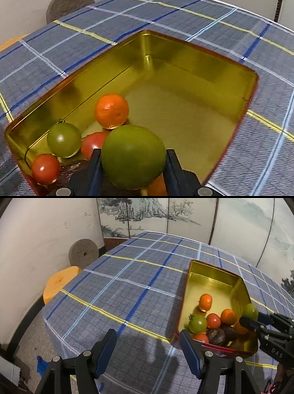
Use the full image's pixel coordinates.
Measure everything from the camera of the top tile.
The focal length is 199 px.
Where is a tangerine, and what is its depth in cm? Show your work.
Location: (111, 110)
Edges: (95, 116), (128, 105)
Apparent size = sqrt((128 - 95)**2 + (116 - 105)**2) = 35 px
Real size ~ 3.7 cm
Distance from the camera = focal length * real size / apparent size = 199 * 3.7 / 35 = 21.0 cm
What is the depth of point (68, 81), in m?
0.218
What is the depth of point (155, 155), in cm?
10.0
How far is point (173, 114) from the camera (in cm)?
22.7
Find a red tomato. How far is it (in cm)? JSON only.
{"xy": [46, 168], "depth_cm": 16.6}
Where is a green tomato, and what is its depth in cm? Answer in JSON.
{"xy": [132, 157], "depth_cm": 9.7}
